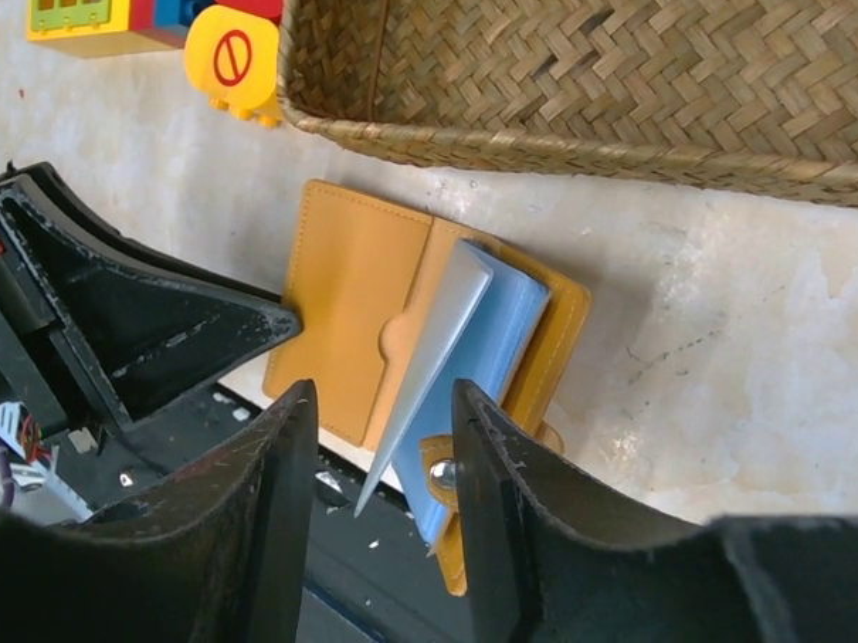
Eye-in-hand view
Which way should I jog the tool to line it up with the woven tray at (787, 78), left or right? Right
Along the approach direction, how far must the gripper still advance to reach the woven tray at (787, 78)? Approximately 0.090 m
